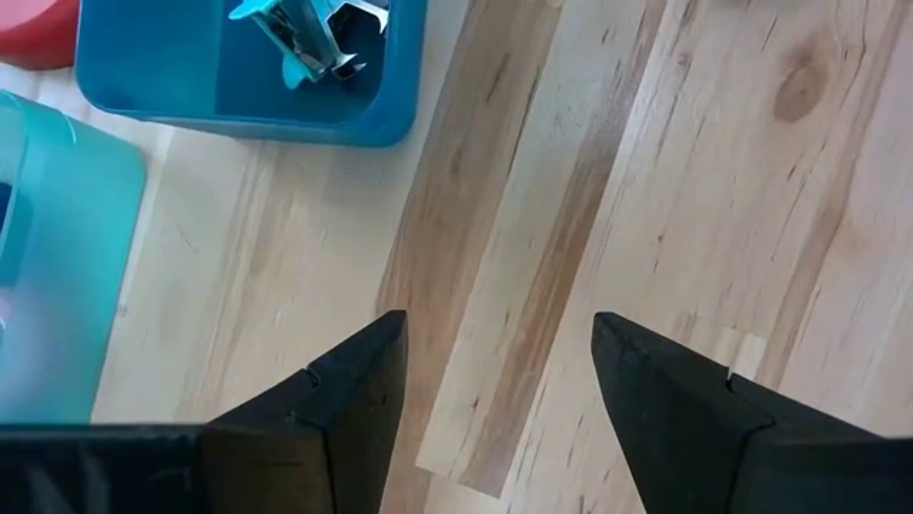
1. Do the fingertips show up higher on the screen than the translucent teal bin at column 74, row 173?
no
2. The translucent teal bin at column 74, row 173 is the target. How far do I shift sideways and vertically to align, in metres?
0.184 to the left; 0.023 up
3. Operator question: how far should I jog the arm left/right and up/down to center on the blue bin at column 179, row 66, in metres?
0.145 to the left; 0.069 up
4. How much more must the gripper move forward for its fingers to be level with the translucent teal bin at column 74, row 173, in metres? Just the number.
0.109
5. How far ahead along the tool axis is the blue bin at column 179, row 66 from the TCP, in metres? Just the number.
0.141
